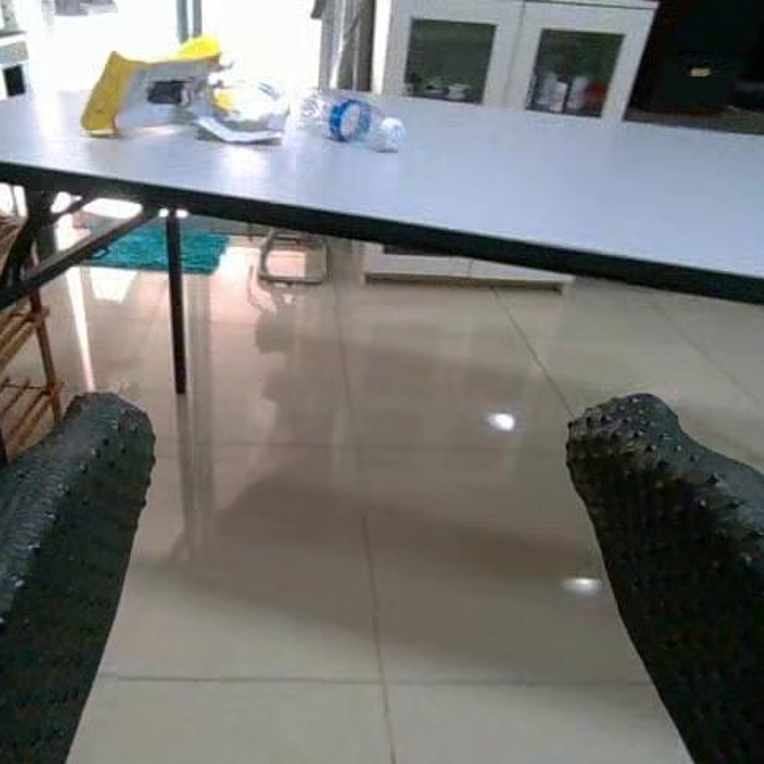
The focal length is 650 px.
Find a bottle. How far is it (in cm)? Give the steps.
Location: (341, 115)
Edge pixels: (344, 140), (362, 99)
Apparent size = √((362 − 344)² + (140 − 99)²) = 45 px
Real size ≈ 4.9 cm
Depth = focal length × real size ÷ apparent size = 650 × 4.9 ÷ 45 = 70.8 cm
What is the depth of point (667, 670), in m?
0.076
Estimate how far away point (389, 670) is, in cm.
92.5
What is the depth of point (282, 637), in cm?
96.0
